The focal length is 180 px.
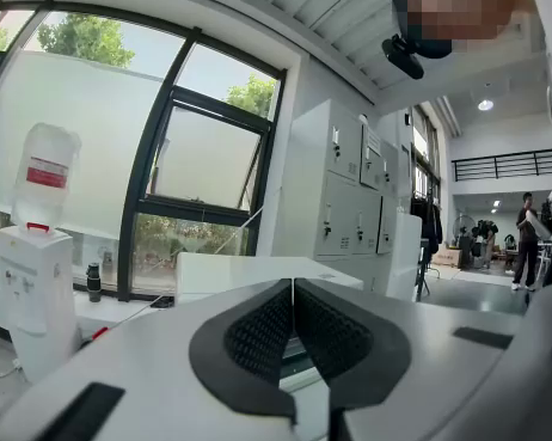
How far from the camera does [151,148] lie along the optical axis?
3.459ft

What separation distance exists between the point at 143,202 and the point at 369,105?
2623 millimetres

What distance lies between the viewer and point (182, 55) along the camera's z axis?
0.995 m

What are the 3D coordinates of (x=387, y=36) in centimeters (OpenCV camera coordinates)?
(106.7, -176.3, 100.4)

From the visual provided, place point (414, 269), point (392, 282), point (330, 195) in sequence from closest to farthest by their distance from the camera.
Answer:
point (330, 195), point (392, 282), point (414, 269)

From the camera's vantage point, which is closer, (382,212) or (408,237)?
(382,212)

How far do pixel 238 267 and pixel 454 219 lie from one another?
7532 mm

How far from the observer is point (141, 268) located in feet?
3.987

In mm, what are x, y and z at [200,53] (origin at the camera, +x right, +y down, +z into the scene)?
(-728, -1459, 1154)

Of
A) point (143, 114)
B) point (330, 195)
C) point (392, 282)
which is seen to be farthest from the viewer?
point (392, 282)

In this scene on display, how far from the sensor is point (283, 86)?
4.856ft

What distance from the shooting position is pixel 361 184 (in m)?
1.058

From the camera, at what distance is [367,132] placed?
1.061 m

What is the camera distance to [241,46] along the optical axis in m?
1.216

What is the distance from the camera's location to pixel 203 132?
134.8cm

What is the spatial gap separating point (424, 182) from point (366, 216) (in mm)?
4268

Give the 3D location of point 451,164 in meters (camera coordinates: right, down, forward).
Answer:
(6.304, -1.819, 4.592)

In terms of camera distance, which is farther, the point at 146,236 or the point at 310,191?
the point at 146,236

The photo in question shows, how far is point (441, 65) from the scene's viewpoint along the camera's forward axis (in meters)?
1.045

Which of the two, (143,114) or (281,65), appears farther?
(281,65)

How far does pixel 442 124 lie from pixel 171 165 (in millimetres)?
7624

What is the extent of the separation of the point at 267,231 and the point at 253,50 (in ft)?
5.528

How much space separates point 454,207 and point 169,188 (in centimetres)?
784.8
